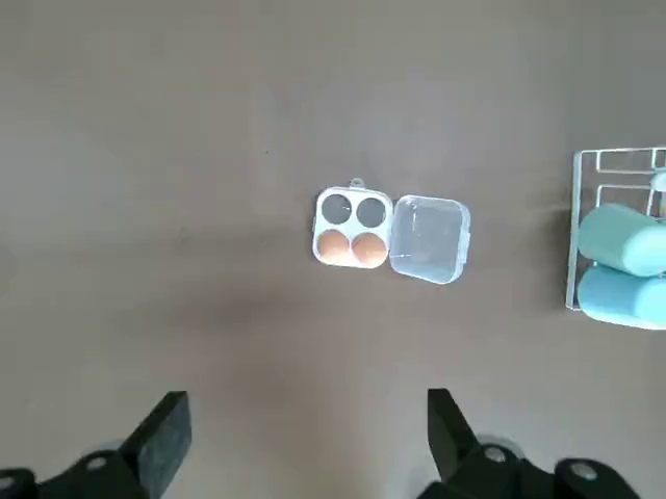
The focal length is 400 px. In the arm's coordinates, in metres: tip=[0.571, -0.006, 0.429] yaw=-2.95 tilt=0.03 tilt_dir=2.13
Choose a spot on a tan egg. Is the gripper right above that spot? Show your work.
Tan egg: at (368, 246)
Where the gripper would land: (325, 251)
Offset right in the picture: about 0.057 m
Offset up in the picture: about 0.005 m
Picture right, in the arm's axes = (cos(yaw), sin(yaw)) = (cos(-2.95), sin(-2.95)) = (-0.982, -0.190)
Picture up, in the arm's axes = (-sin(yaw), cos(yaw)) = (0.190, -0.982)
Move = offset right * picture right + offset up * picture up = 0.057 * (-0.982, -0.190) + 0.005 * (0.190, -0.982) = (-0.055, -0.016) m
Goal = tip + move = (0.571, -0.006) + (-0.055, -0.016) = (0.516, -0.022) m
Distance to move = sqrt((-0.055)^2 + (-0.016)^2) = 0.057 m
Lined up (within 0.02 m)? 0.057 >= 0.02, so no
